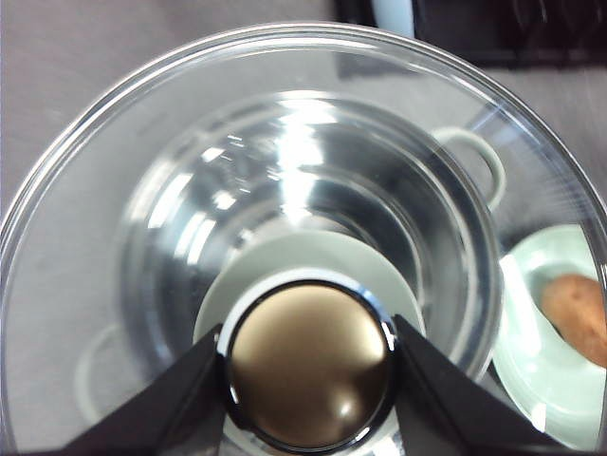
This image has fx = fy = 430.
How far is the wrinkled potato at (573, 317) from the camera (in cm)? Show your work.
True span ~ 6.9 cm
Opposite edges: (568, 275), (578, 351)
Apparent span = sqrt((578 - 568)**2 + (351 - 275)**2) = 77 px
Distance from the camera = focal length * true span / apparent span = 430 * 6.9 / 77 = 38.5 cm
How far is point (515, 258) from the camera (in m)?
0.418
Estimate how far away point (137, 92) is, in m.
0.169
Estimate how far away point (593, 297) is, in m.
0.378
